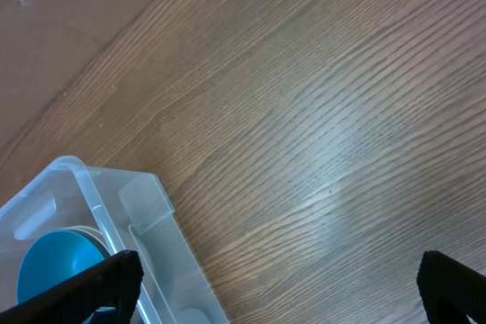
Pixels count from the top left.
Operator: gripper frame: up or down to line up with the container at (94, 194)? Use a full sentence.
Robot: To aim directly at the container at (94, 194), the end effector must shift, in its own frame, down.
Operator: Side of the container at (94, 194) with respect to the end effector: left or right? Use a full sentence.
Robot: With the gripper as reference, the container at (94, 194) sits to the left.
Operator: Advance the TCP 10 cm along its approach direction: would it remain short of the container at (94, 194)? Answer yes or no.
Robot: Yes.
